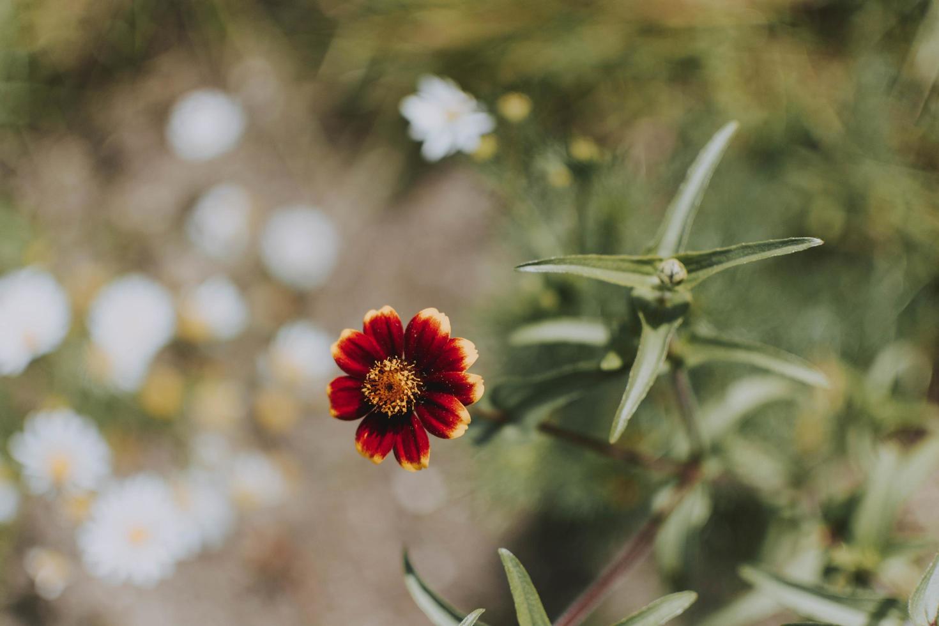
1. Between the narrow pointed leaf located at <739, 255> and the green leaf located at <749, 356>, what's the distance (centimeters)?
Close to 3.4 centimeters.
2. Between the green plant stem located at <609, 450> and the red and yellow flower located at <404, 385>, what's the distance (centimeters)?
Close to 7.7 centimeters.
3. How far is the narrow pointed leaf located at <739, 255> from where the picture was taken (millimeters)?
It's roughly 225 millimeters from the lens.
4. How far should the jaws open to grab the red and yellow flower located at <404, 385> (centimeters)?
About 3.7 centimeters.
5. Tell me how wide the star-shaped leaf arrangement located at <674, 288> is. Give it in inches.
Something like 3.2 inches.
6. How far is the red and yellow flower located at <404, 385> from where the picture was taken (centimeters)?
About 23.8 centimeters.
